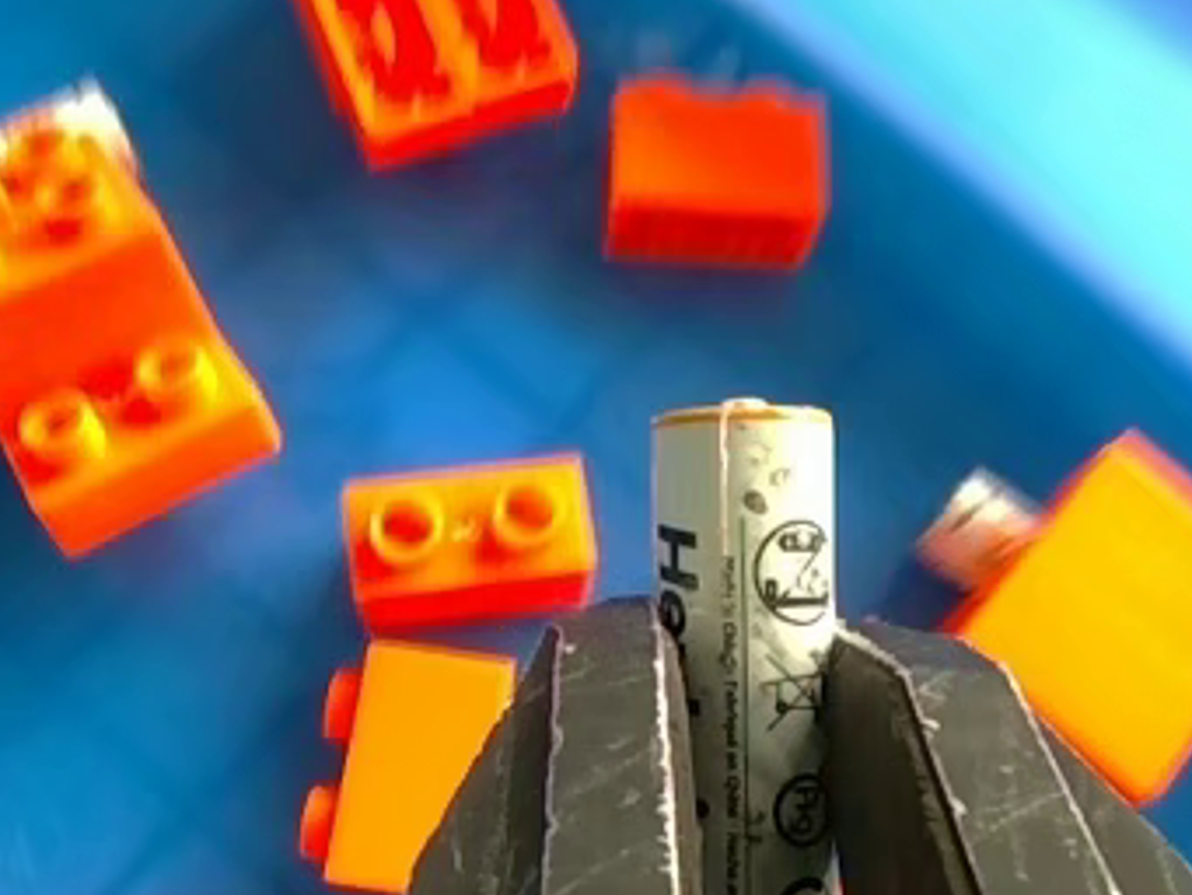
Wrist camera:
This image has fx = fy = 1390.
estimated depth of the grey AA battery seen at (746, 466) (millimetres): 102
estimated depth of the orange brick seen at (1141, 606) (millimetres): 177
estimated depth of the orange-red block seen at (714, 169) (millimetres): 208
